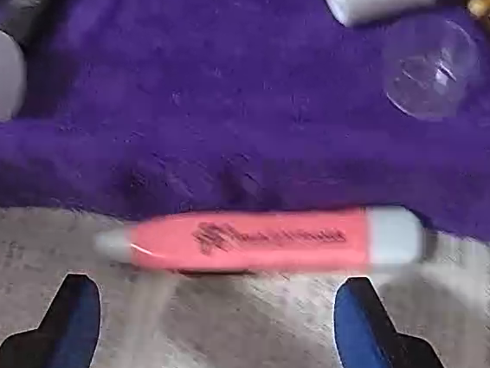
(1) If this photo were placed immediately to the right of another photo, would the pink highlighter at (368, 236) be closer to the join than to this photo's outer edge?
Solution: no
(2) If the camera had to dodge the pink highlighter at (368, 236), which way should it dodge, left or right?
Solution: left
